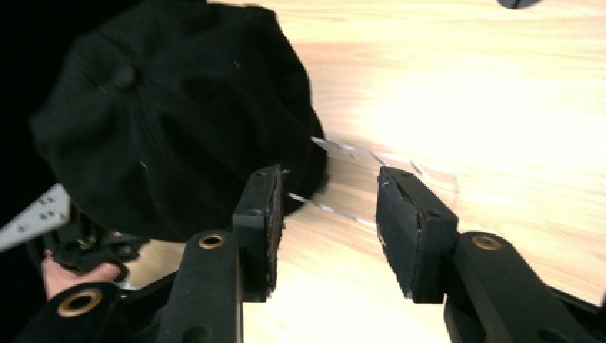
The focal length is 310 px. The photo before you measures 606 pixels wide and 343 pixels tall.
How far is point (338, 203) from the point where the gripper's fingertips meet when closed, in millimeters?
263

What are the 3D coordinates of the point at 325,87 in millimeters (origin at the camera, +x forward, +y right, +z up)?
(426, 31, 114)

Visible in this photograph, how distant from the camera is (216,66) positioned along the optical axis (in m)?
0.207

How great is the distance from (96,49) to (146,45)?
4.0 cm

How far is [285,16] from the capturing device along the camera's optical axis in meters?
0.505

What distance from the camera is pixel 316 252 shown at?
36.9 cm

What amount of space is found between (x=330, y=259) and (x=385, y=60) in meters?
0.254

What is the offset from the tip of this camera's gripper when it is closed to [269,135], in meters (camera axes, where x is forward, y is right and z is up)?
(0.124, -0.034, 0.034)

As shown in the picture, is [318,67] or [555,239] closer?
[555,239]

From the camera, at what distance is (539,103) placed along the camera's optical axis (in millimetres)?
298

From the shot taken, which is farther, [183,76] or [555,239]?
[555,239]

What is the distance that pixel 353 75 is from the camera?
1.340 feet

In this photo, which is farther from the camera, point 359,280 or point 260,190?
point 359,280

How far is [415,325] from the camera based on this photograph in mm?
297

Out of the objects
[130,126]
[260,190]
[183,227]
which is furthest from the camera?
[183,227]

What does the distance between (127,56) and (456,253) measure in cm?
23.4

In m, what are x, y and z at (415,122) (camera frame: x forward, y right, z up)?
(0.353, 0.128, 0.056)

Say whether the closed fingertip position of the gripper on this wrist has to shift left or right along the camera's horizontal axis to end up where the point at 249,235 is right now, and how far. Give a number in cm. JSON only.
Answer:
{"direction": "left", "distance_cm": 2.1}

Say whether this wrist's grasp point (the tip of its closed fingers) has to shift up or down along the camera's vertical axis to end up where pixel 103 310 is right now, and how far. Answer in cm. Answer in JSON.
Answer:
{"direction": "down", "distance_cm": 1.8}

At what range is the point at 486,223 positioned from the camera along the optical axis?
0.293 metres

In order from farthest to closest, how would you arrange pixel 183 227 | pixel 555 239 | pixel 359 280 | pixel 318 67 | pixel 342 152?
pixel 318 67
pixel 342 152
pixel 359 280
pixel 555 239
pixel 183 227

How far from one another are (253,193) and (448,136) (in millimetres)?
301

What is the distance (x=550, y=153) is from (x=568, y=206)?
4.9 centimetres

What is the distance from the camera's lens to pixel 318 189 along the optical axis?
387mm

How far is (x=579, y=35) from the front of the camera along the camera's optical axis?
298mm

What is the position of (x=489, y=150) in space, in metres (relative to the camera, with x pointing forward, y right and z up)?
(0.308, 0.187, 0.020)

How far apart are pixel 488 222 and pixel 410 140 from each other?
0.114 meters
